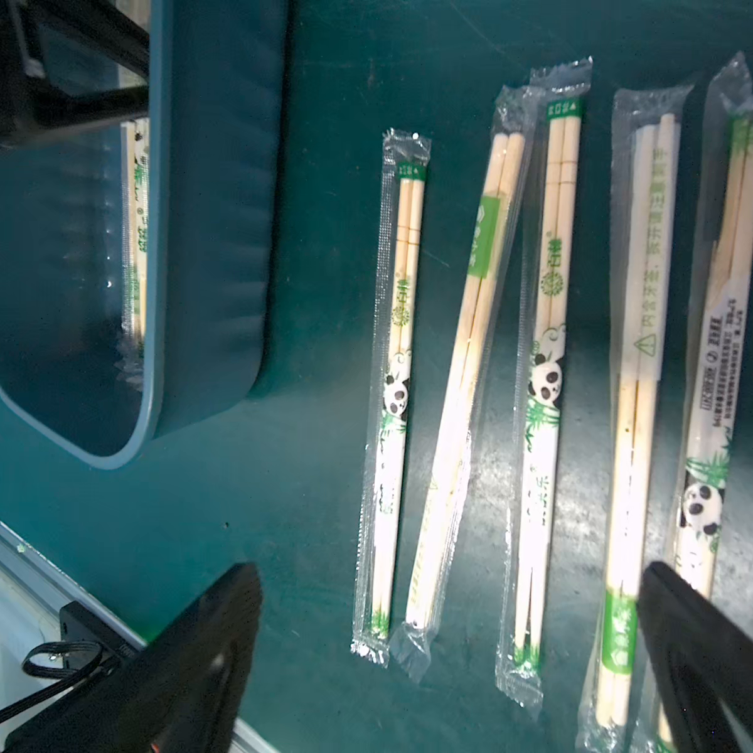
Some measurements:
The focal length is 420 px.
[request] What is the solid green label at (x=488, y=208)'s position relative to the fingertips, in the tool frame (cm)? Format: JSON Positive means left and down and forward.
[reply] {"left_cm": -1.7, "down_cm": -6.6, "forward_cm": 10.0}
